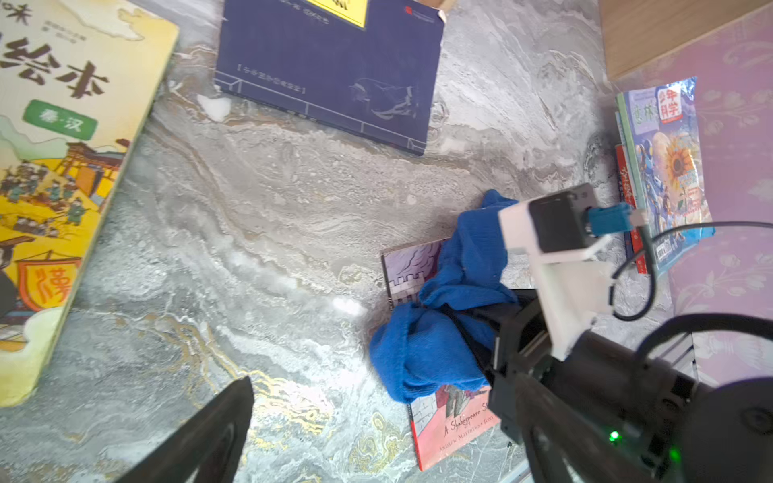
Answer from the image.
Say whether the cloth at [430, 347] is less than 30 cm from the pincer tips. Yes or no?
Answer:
Yes.
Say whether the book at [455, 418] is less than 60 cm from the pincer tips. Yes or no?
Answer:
Yes.
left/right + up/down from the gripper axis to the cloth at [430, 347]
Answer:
Right by 3.9 cm; down by 9.1 cm.
